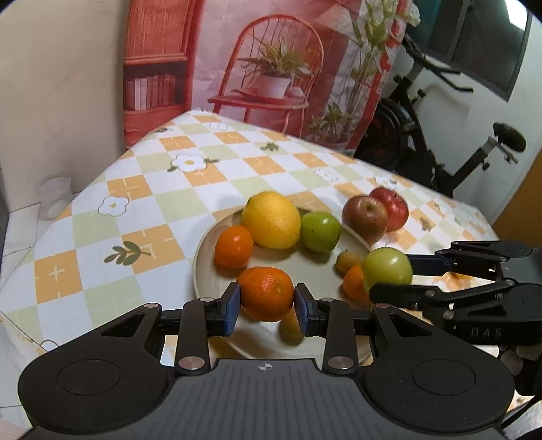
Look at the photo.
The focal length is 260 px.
Does the mandarin at (265, 292) fail to be nearer the camera than the lemon?
No.
If I tell someone to run a cable straight from the camera to one object, which needs more cable, the mandarin at (265, 292) or the lemon?
The lemon.
If the photo is revealed on screen with a downward wipe, which of the mandarin at (265, 292) or the lemon shows up first?
The lemon.
